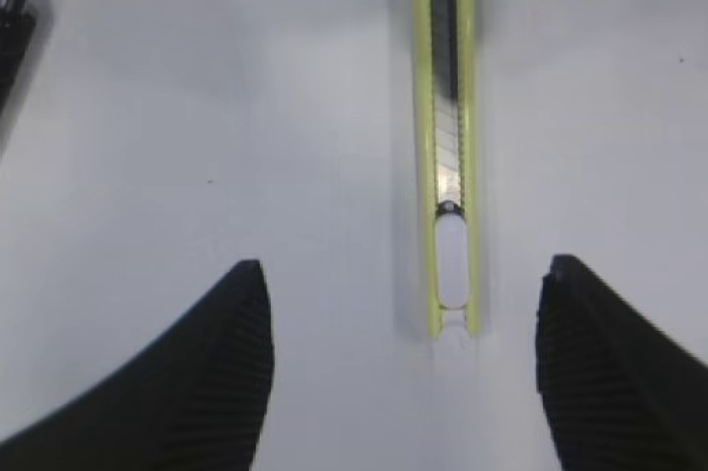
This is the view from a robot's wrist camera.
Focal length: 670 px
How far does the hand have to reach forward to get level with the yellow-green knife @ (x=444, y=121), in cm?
6.1 centimeters

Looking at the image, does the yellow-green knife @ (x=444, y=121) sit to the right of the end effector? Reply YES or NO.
YES

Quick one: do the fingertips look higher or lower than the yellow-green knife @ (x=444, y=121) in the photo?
lower

